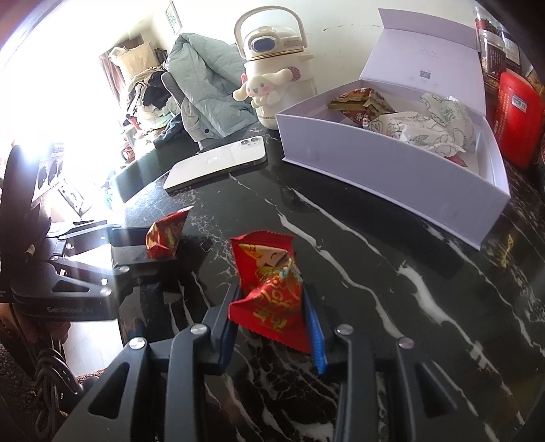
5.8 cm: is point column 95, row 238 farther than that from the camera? yes
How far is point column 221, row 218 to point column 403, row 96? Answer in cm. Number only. 33.6
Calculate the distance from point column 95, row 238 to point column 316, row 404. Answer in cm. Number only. 22.0
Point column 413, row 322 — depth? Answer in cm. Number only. 10.1
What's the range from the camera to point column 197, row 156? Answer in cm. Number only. 28.8
